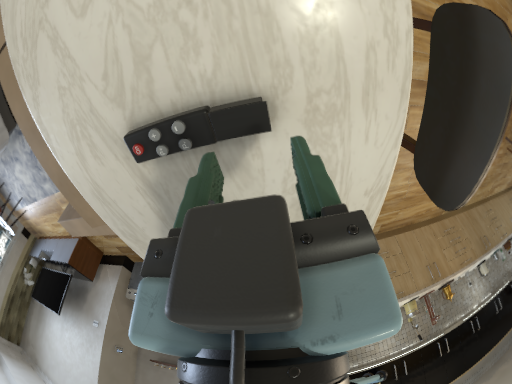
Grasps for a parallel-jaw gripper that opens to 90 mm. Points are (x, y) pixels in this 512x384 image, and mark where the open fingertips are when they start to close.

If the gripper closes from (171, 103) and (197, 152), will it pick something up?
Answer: Yes

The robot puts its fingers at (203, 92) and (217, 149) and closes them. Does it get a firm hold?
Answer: Yes

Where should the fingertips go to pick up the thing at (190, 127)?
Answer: [[182, 102], [200, 149]]

